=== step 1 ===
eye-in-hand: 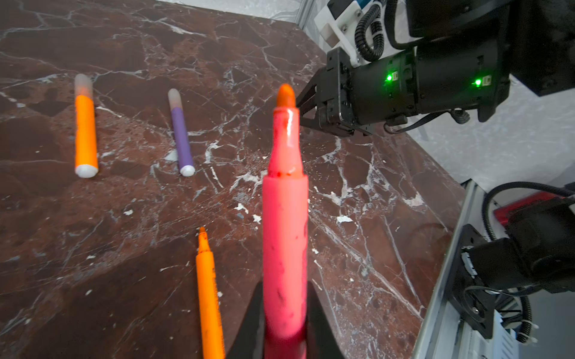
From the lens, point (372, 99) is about 19.3 cm away.
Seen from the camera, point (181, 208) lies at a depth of 21.5 cm.
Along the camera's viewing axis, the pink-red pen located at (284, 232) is 6.2 cm out.
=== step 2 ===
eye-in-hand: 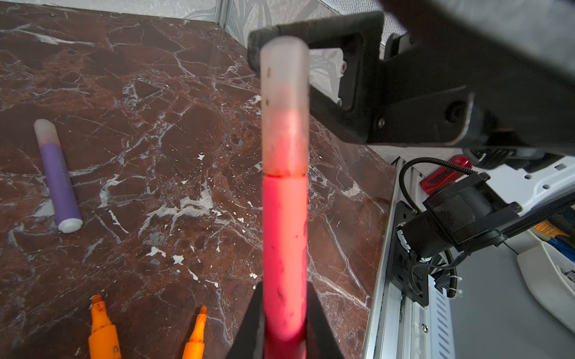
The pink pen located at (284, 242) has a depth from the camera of 6.0 cm.
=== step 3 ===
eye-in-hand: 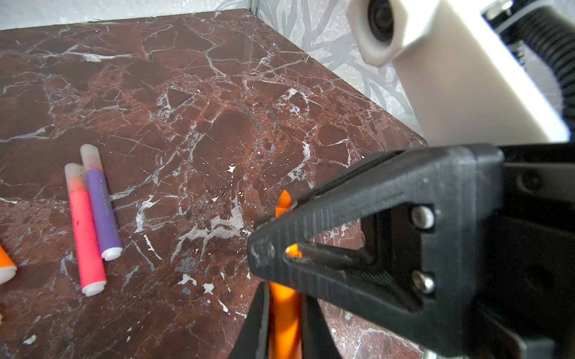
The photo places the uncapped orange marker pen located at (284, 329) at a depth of 6.7 cm.
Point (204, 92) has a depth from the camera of 35.6 cm.
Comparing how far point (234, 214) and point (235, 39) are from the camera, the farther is point (235, 39).
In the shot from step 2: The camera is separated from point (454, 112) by 7.8 cm.
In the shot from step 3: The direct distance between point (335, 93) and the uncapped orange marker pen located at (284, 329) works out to 49.3 cm.
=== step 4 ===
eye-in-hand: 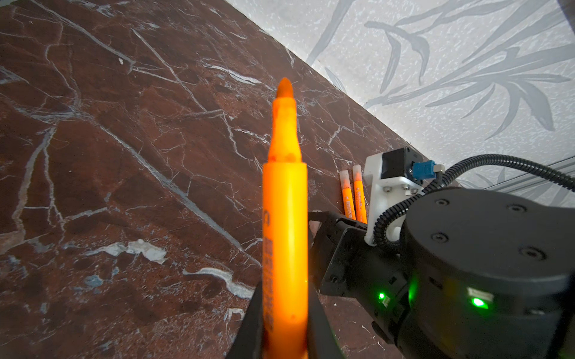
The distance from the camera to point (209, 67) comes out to 31.5 cm.
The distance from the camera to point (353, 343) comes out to 24.3 cm.
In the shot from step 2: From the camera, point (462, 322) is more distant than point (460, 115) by 24.4 cm.
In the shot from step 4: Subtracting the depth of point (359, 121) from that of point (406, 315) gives -36.9 cm.
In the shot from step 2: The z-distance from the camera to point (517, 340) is 35.0 cm.
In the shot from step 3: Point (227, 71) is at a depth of 40.9 cm.
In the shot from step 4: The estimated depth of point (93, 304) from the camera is 14.9 cm.
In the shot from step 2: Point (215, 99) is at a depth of 40.3 cm.
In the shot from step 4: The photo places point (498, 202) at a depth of 10.0 cm.
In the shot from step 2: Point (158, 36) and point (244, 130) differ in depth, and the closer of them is point (244, 130).
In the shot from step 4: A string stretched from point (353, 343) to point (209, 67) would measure 40.9 cm.
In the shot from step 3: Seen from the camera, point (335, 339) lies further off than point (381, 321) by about 13.6 cm.
